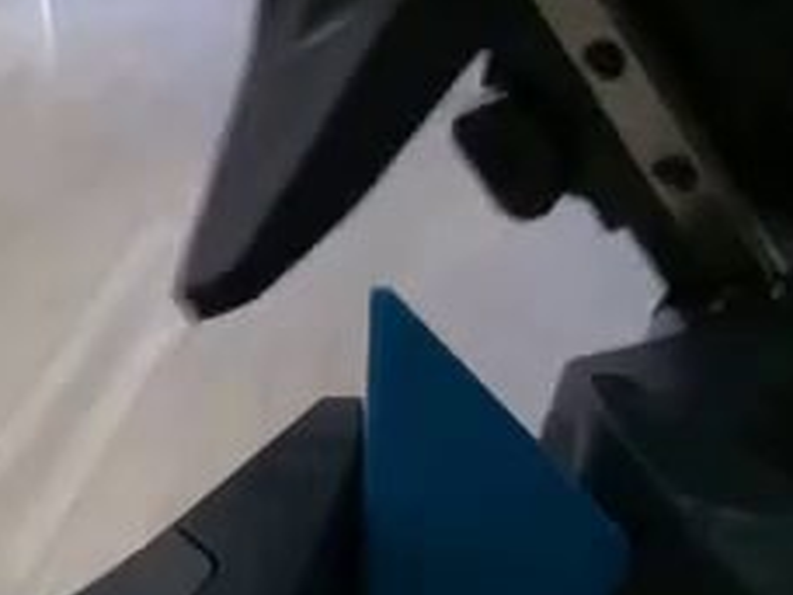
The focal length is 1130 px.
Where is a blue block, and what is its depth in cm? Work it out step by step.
Pixel: (495, 554)
Opposite edges: (367, 560), (624, 568)
Size in pixels = √((624 - 367)² + (568 - 560)²) = 257 px
True size ≈ 1.9 cm
Depth = focal length · true size / size in pixels = 1130 · 1.9 / 257 = 8.4 cm
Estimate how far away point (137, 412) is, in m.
0.37
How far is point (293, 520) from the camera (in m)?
0.07
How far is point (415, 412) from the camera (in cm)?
8.5
